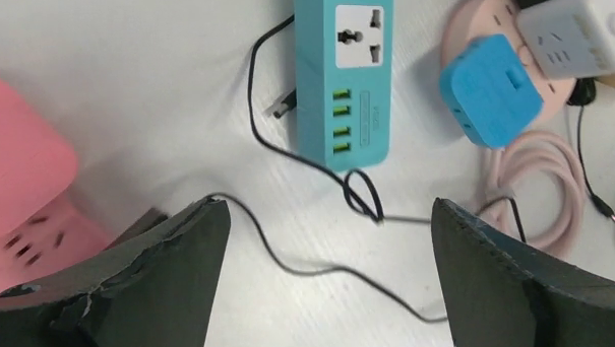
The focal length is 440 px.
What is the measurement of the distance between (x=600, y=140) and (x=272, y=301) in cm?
30.1

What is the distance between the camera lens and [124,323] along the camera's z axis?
8.2 cm

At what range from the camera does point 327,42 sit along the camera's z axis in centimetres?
22.9

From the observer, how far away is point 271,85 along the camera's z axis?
0.276 m

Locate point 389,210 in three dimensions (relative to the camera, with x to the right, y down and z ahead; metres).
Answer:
(0.058, 0.026, 0.310)

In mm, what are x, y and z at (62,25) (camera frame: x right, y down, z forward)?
(-131, -79, 239)

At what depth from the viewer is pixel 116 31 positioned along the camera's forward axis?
24.7 centimetres

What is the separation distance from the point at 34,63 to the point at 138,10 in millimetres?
61

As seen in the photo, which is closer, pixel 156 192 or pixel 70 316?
pixel 70 316

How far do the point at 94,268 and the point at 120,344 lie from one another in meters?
0.017

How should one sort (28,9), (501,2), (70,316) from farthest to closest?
1. (501,2)
2. (28,9)
3. (70,316)

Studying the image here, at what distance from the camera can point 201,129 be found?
0.267 meters

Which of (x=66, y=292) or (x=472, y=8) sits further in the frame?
(x=472, y=8)

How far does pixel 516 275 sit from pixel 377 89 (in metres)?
0.187

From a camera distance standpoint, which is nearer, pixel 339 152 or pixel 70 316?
pixel 70 316

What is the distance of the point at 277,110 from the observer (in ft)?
0.913

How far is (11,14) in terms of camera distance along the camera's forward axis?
0.232 metres

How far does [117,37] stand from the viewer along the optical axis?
0.812 ft

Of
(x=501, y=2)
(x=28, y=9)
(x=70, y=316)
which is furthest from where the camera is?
(x=501, y=2)

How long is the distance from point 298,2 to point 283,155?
0.094m

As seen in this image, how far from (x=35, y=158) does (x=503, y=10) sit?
285 millimetres

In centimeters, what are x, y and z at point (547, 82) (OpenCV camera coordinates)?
(17.0, -6.4, 29.9)

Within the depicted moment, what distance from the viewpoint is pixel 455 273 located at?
0.120m
